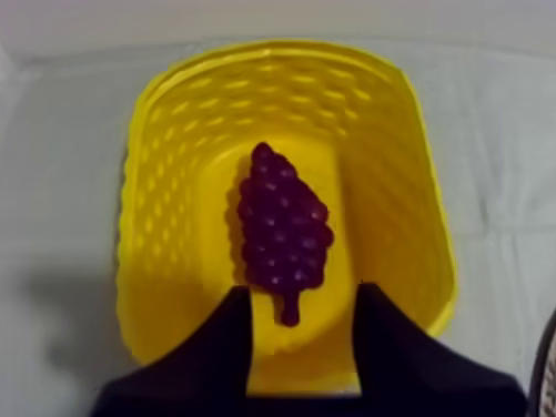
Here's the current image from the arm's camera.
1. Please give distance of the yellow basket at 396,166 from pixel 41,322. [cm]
around 32.6 cm
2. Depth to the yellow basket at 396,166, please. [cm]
around 29.3 cm
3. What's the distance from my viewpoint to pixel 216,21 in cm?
around 41.8 cm
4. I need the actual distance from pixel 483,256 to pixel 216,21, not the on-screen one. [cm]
around 34.9 cm
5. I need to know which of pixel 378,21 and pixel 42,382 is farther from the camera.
pixel 378,21
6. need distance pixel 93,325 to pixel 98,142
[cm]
around 18.1 cm
